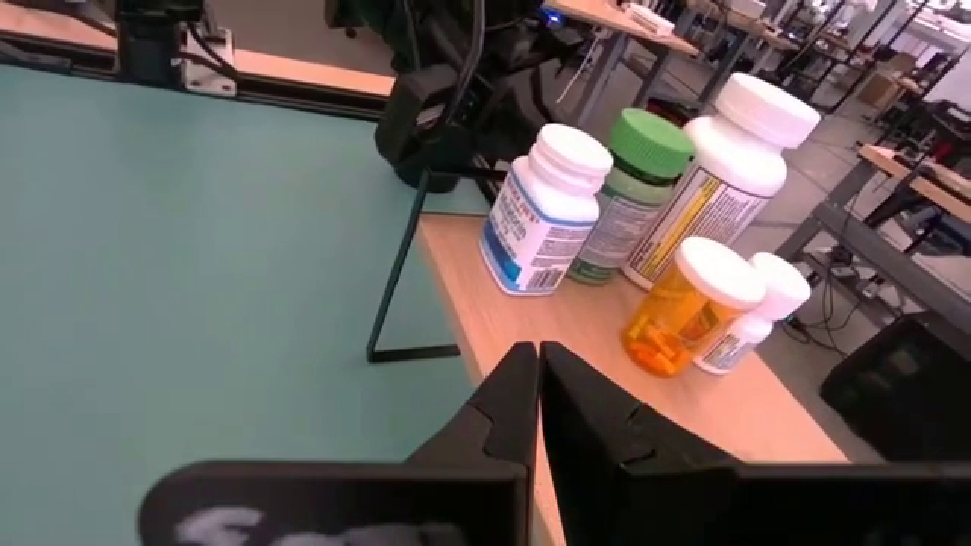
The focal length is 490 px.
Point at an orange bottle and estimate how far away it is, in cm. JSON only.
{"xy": [709, 287], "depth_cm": 22.5}
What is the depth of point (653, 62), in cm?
328.2
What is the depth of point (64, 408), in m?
0.28
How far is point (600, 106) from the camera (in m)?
3.39
